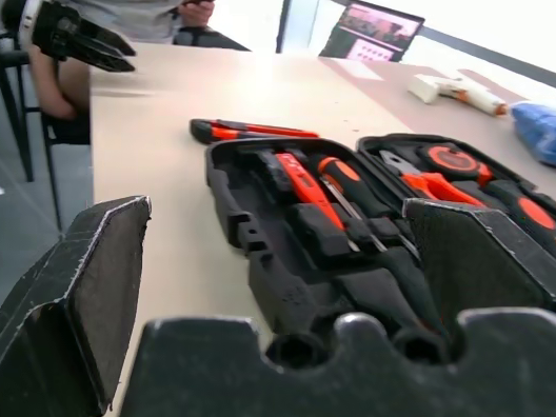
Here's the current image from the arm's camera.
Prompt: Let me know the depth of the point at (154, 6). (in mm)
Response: roughly 1026mm

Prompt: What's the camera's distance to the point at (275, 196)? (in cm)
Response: roughly 32.5cm

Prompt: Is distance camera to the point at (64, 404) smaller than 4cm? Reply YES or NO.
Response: NO

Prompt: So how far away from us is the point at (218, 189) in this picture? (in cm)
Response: roughly 29.3cm

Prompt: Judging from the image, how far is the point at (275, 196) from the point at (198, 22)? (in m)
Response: roughly 0.970m

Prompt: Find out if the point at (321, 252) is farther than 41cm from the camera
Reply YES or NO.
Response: NO

